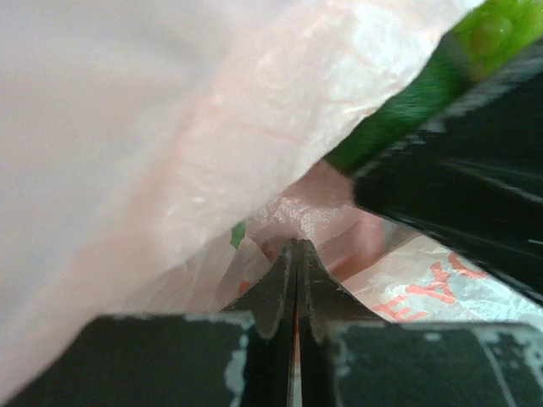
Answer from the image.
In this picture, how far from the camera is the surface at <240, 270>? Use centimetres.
15.1 centimetres

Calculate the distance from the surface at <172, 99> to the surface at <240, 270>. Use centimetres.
7.5 centimetres

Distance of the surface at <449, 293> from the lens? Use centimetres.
15.3 centimetres

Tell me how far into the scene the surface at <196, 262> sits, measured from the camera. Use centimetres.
14.9 centimetres

